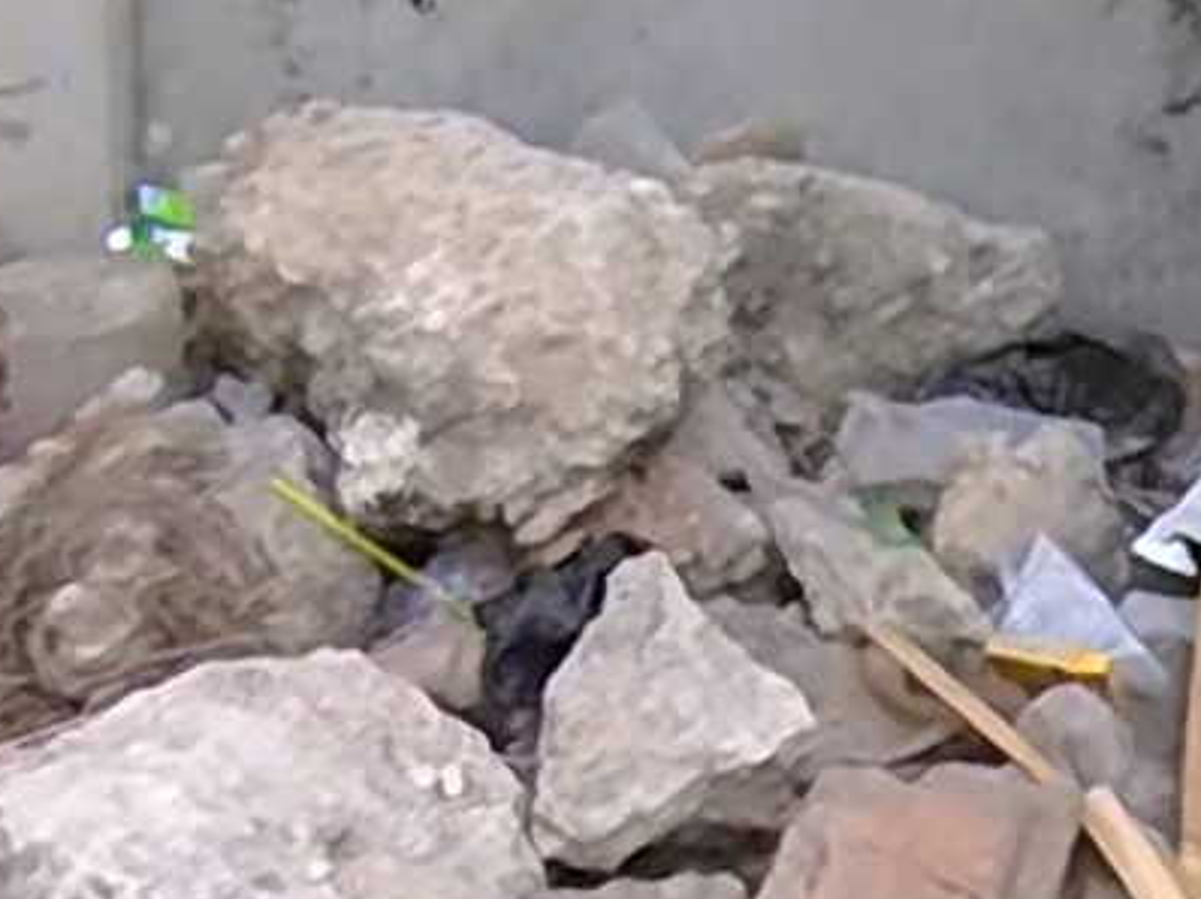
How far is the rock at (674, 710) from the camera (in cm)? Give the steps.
Endpoints: (625, 559), (625, 861)
True span: about 18.2 cm
Span in the image = 861 - 559 = 302 px
Focal length: about 1980 px
Depth = focal length * true span / span in the image = 1980 * 18.2 / 302 = 119.3 cm
